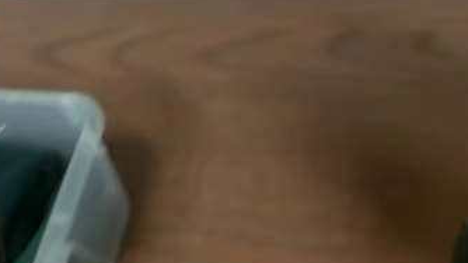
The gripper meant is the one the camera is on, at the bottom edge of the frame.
Should the TCP slide left or right to align with the container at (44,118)?
Left
how far do I still have to push forward to be even with the container
0.227 m
